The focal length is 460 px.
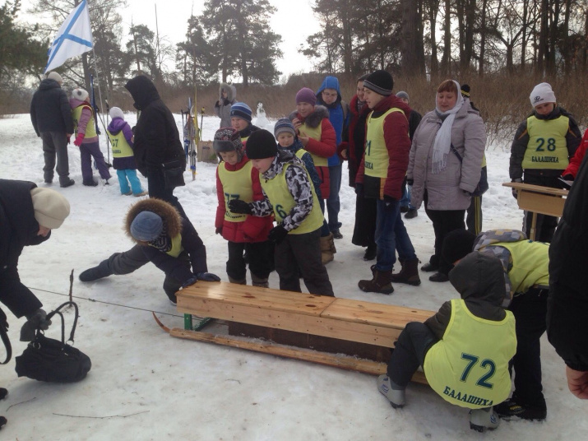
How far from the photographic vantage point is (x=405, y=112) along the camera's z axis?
430 centimetres

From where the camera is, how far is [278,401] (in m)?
2.92

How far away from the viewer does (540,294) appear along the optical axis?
2691 mm

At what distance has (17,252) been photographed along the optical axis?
9.73ft

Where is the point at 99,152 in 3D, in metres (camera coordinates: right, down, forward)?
(-3.81, -1.33, 8.98)

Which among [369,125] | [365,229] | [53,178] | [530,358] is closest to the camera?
[530,358]

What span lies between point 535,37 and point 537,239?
19.6 meters

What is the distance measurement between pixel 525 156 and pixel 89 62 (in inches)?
1196

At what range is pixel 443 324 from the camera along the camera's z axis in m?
2.61

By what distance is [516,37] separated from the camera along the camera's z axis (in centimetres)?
2183

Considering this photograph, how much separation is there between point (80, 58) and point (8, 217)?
99.5 ft

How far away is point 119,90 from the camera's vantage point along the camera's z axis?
32.6 meters

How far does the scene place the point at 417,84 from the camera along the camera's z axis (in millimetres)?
14352

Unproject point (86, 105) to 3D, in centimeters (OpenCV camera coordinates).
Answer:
(-402, -223, 892)

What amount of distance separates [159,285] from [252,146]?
2170 millimetres

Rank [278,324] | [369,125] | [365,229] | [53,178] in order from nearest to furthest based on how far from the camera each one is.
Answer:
[278,324], [369,125], [365,229], [53,178]

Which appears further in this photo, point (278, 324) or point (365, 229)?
point (365, 229)

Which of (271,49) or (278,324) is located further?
(271,49)

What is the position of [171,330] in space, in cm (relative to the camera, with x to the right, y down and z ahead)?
(-102, 91, 381)

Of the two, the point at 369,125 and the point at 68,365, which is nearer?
the point at 68,365

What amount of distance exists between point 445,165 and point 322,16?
22.5 metres

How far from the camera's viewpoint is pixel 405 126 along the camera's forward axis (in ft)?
13.2

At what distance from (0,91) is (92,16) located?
33.4 feet
